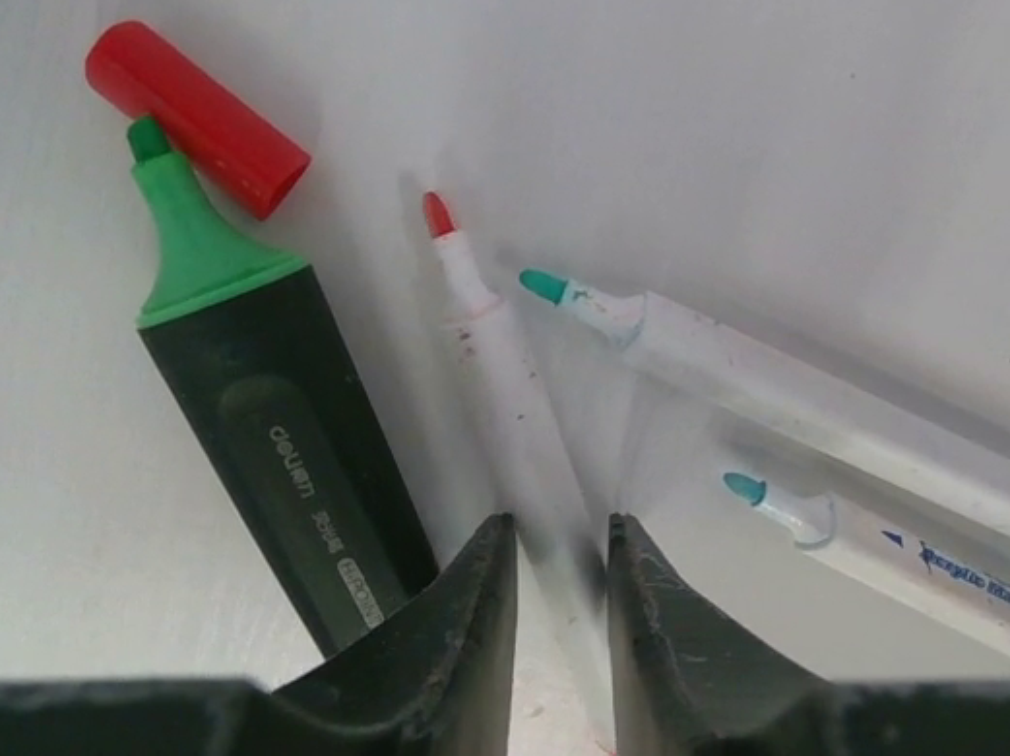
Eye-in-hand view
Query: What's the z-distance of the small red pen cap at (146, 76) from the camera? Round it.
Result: It's 12cm away.
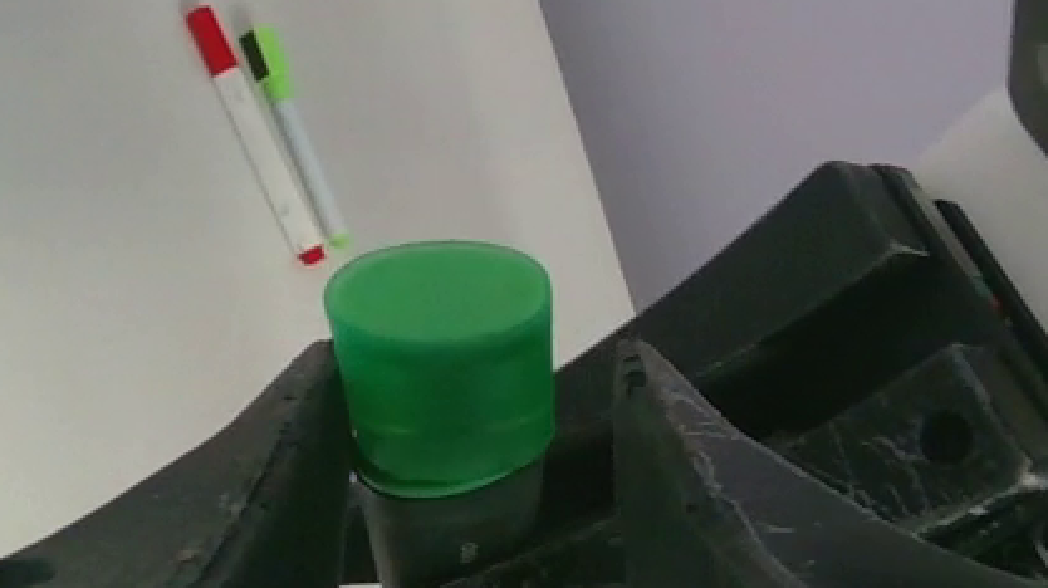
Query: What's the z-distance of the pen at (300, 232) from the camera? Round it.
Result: It's 48cm away.
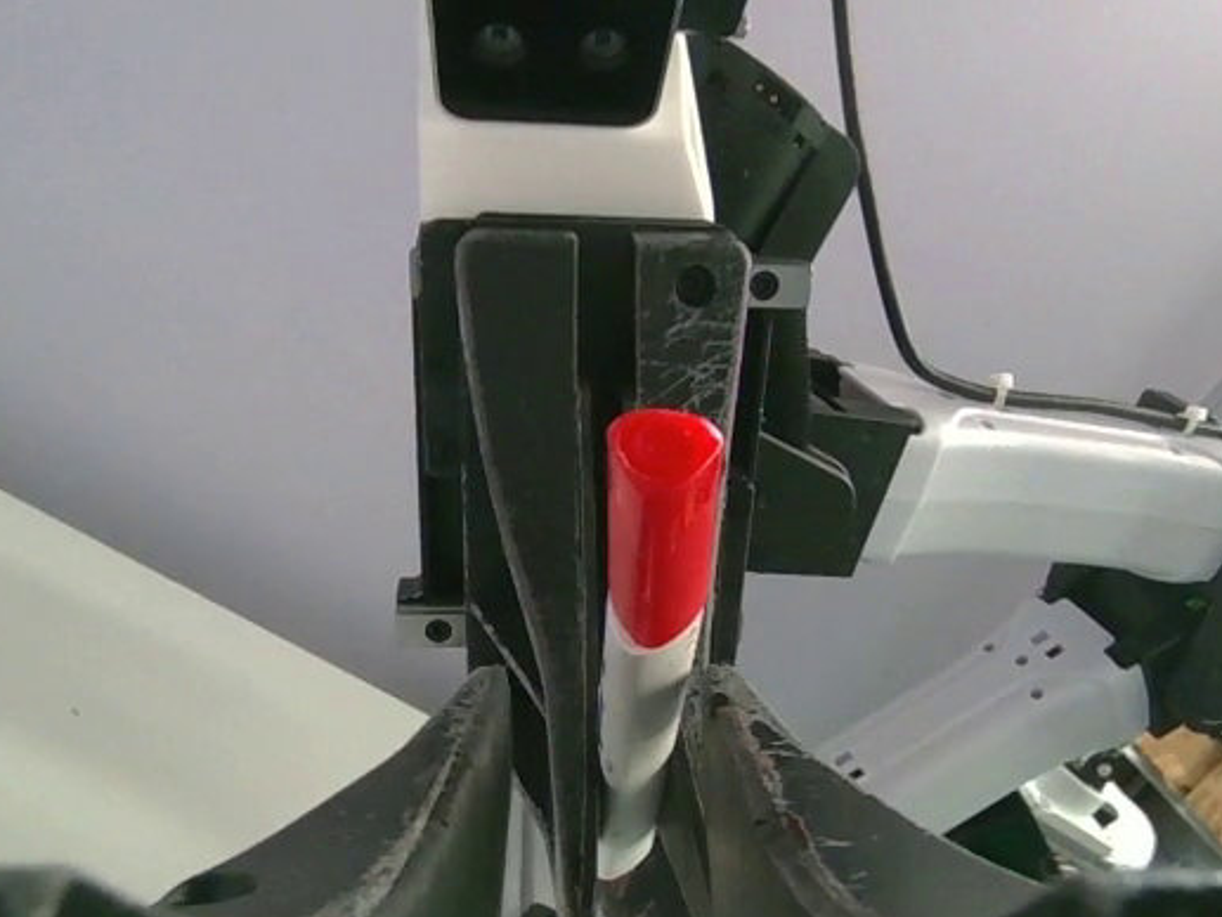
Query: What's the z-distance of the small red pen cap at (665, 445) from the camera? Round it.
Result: It's 10cm away.
